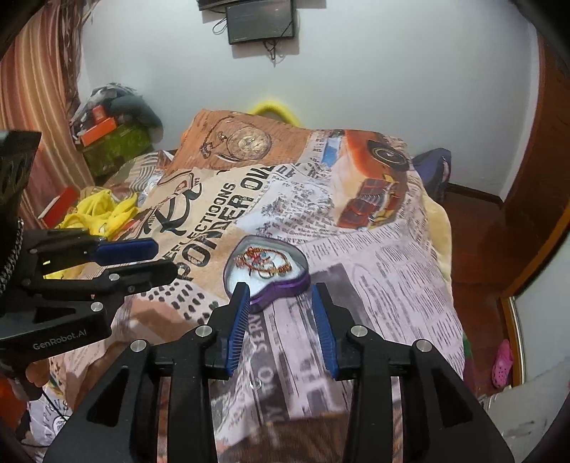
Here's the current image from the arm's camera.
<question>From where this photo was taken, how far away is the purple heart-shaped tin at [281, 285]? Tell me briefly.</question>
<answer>The purple heart-shaped tin at [281, 285] lies at roughly 9.4in from the camera.</answer>
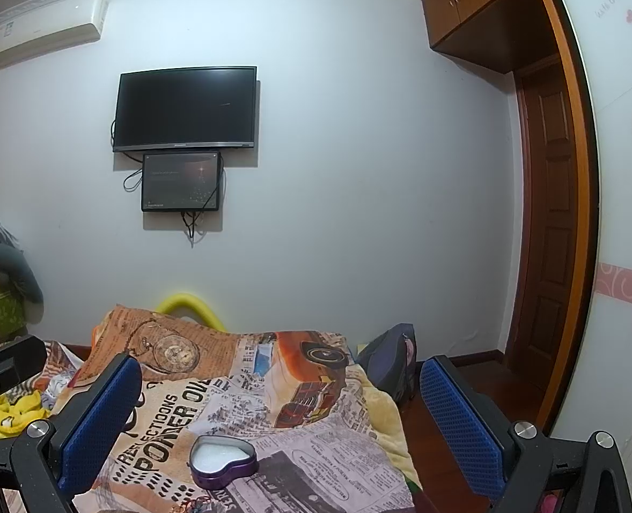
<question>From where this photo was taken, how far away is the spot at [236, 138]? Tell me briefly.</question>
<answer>The spot at [236, 138] lies at roughly 59.0in from the camera.</answer>
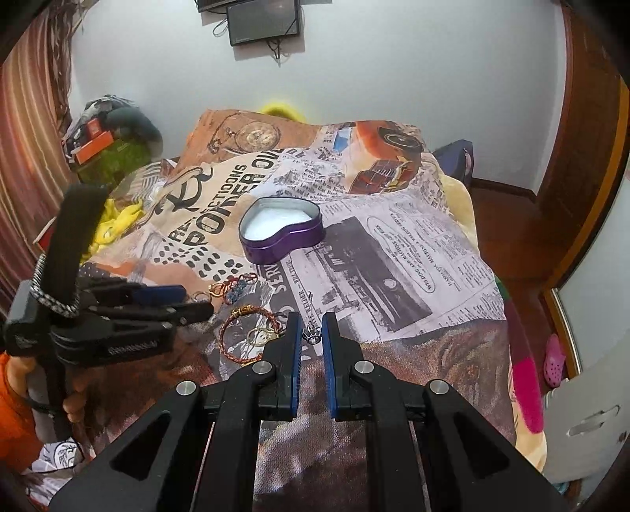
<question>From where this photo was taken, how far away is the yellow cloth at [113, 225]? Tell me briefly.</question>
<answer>The yellow cloth at [113, 225] lies at roughly 19.7in from the camera.</answer>
